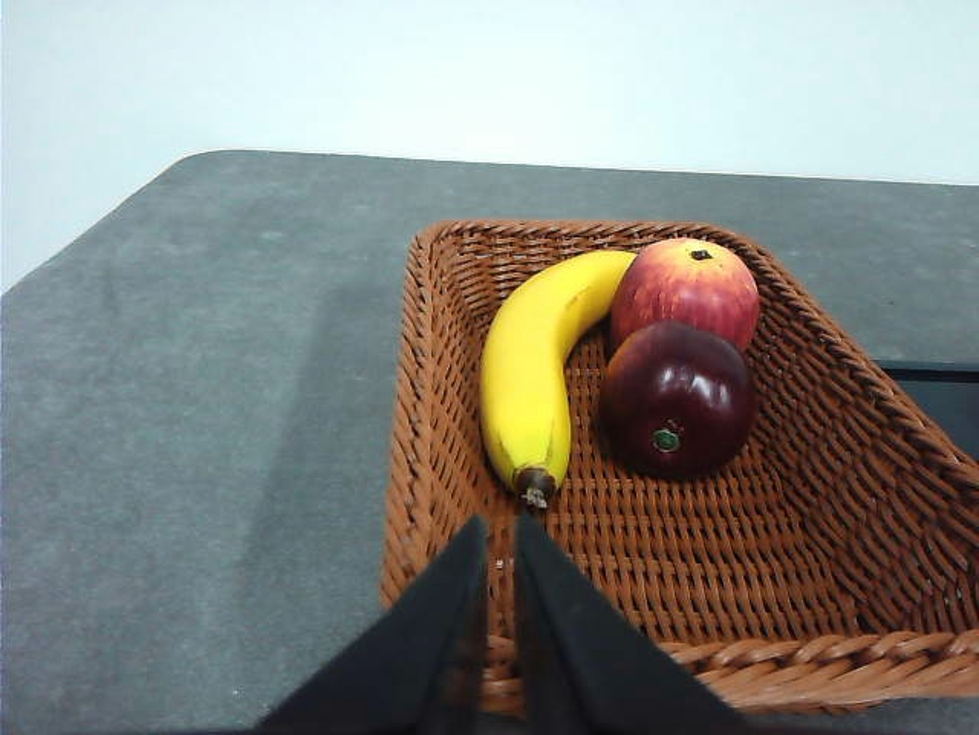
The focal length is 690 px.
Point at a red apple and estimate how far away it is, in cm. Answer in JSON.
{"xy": [692, 282], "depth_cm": 31.9}
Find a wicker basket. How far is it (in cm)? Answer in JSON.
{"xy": [803, 574], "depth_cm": 25.9}
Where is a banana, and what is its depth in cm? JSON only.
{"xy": [525, 417], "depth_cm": 26.9}
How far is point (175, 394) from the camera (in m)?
0.350
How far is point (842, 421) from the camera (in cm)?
28.1
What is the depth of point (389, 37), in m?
0.644
